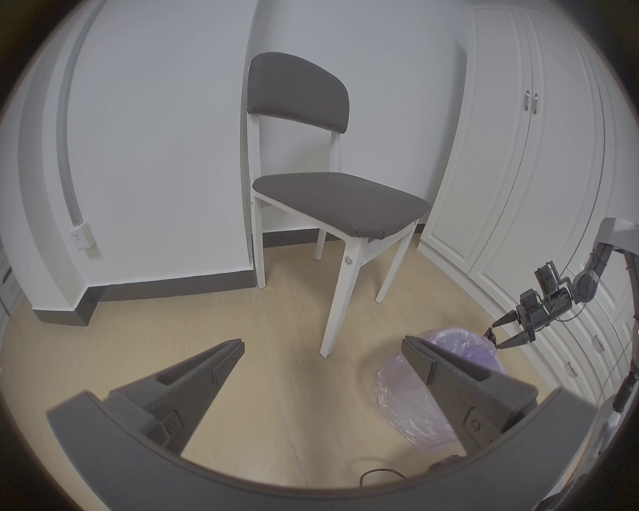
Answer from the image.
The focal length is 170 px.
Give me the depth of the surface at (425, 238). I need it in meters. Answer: About 1.026 meters.
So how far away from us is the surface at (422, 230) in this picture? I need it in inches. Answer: About 52.4 inches.
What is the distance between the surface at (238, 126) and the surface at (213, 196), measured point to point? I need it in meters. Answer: About 0.209 meters.
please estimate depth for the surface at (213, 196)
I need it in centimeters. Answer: About 44.1 centimeters.
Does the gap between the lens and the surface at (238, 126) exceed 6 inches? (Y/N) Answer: Y.
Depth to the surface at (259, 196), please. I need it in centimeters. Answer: About 41.7 centimeters.
